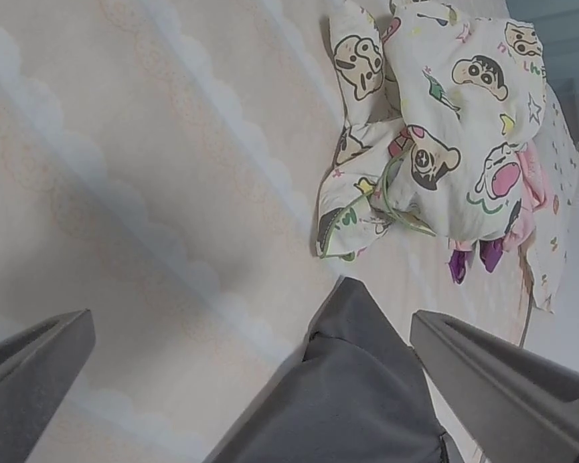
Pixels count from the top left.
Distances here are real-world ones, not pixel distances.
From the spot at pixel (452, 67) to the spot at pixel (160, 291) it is 26.7 cm.
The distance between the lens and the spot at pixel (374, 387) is 26.5 cm.
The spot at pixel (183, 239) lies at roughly 16.5 cm from the camera.
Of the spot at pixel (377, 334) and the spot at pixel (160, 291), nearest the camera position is the spot at pixel (160, 291).
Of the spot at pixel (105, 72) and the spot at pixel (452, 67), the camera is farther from the spot at pixel (452, 67).
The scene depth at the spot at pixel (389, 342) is 27.9 cm.
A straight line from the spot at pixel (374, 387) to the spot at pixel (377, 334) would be 4.2 cm long.
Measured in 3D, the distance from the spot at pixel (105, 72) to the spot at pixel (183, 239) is 8.6 cm.
